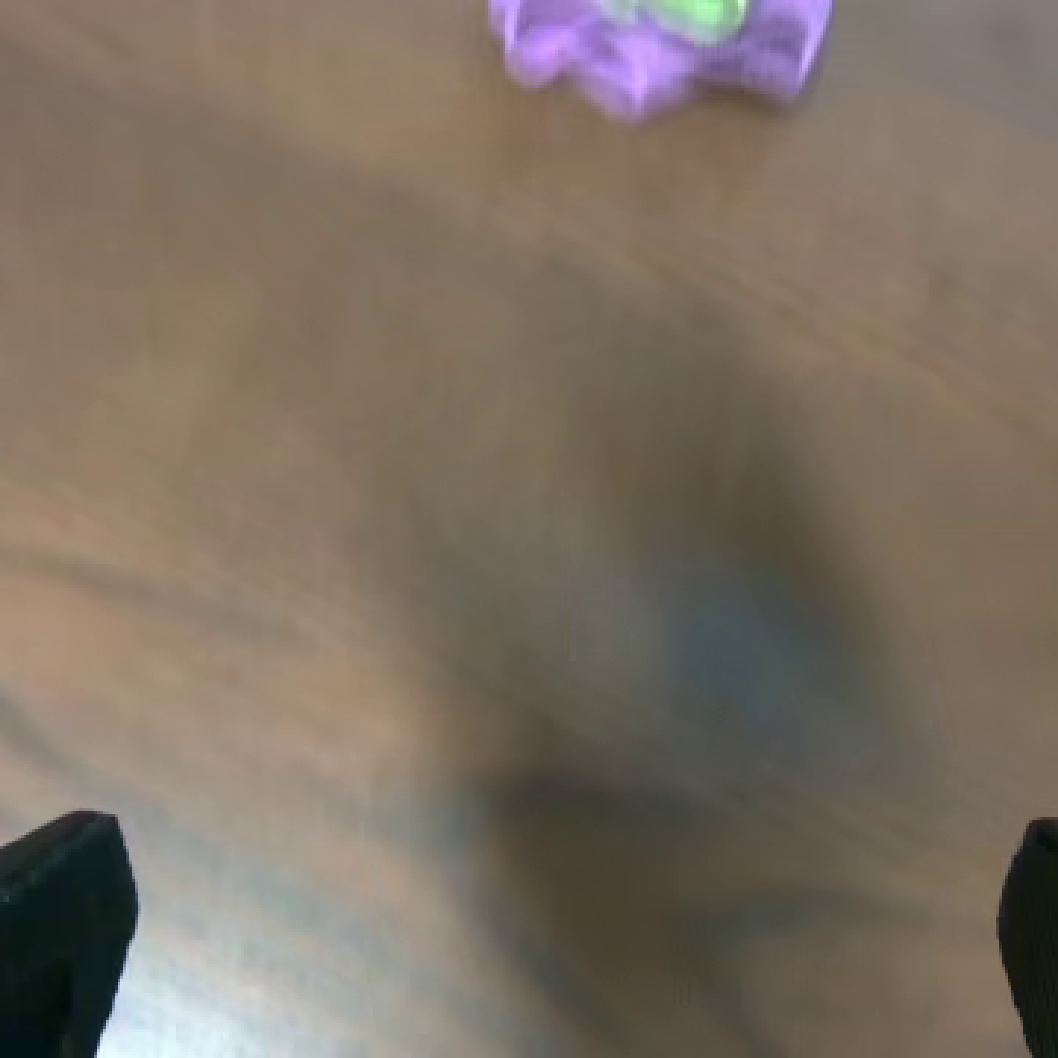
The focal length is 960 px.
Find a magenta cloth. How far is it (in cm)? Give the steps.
Location: (633, 63)
Opposite edges: (506, 60), (812, 60)
Span in the image = 812 − 506 = 306 px
True span ≈ 14.0 cm
Distance from the camera = focal length × true span / span in the image = 960 × 14.0 / 306 = 43.9 cm
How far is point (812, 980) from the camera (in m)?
0.297
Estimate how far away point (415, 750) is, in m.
0.305
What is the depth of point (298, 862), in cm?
28.7
